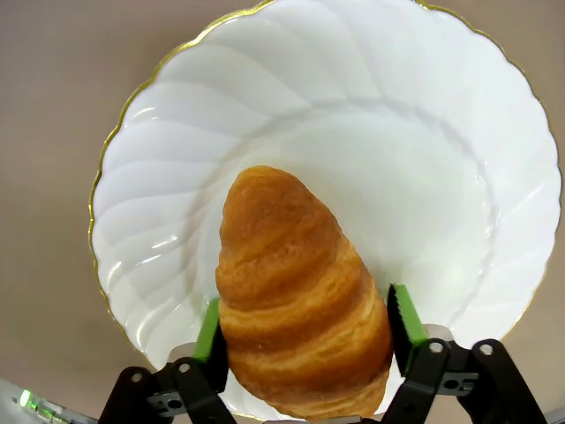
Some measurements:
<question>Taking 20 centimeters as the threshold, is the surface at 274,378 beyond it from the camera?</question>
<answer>no</answer>
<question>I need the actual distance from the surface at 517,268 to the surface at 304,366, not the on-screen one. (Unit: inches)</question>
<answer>4.9 inches</answer>
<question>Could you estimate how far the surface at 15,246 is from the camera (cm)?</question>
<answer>13.2 centimeters</answer>
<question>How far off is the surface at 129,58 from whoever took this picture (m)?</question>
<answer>0.100 meters</answer>
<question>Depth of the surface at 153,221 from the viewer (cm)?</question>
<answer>11.6 centimeters</answer>
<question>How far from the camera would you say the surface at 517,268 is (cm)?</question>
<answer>13.6 centimeters</answer>
